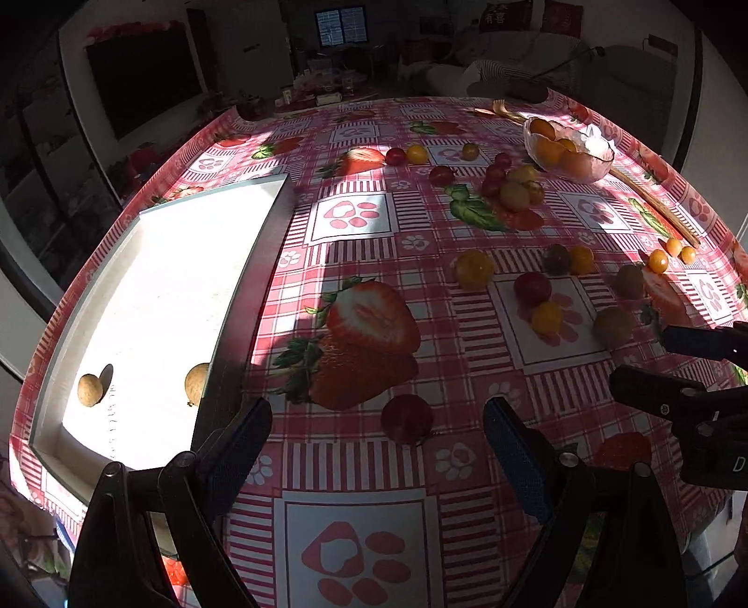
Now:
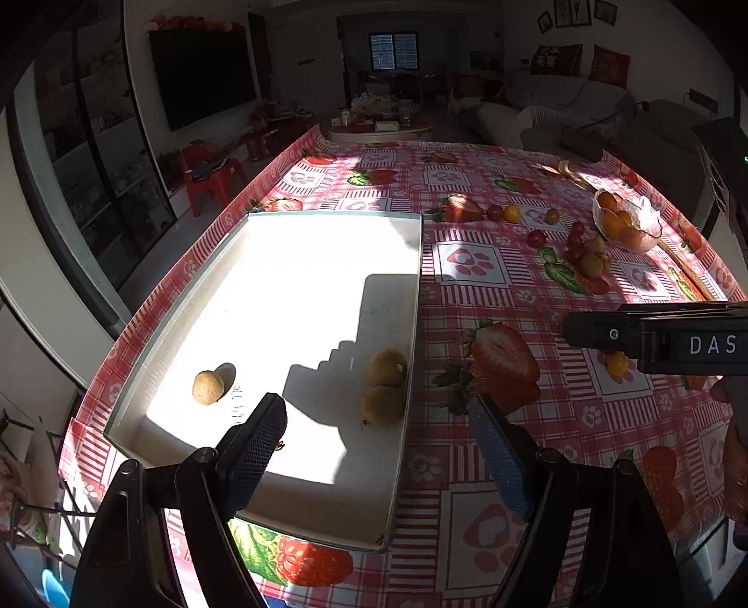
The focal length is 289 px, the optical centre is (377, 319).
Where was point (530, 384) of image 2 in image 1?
[404, 357]
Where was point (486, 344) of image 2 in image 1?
[347, 309]
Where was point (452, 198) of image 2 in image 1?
[352, 151]
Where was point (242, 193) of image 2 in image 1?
[141, 191]
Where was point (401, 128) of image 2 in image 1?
[344, 98]
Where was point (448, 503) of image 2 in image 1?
[282, 514]
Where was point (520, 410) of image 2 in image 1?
[384, 395]
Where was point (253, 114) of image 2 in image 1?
[200, 108]
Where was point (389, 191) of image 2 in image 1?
[287, 157]
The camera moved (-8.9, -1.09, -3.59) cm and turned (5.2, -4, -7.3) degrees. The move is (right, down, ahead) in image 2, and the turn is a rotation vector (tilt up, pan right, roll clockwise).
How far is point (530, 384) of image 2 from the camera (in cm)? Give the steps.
Match in image 1: (404, 357)
Lens distortion: too large to triangulate
Estimated depth ≈ 18.3 cm
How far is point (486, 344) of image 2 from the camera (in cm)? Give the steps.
Match in image 1: (347, 309)
Lens distortion: small
Corrected for the turn = (347, 309) rotated by (-5.2, 4, 7.3) degrees = (367, 333)
Disparity in x = 367 - 486 = -119 px
Pixels from centre = 367 - 377 = -10 px
Depth = (focal length × move right - pixels from centre × move ahead) / disparity = (289 × (-8.9) - (-10) × (-3.59)) / (-119) = (-2572.1 - 35.9) / (-119) = -2608 / (-119) = 21.9 cm
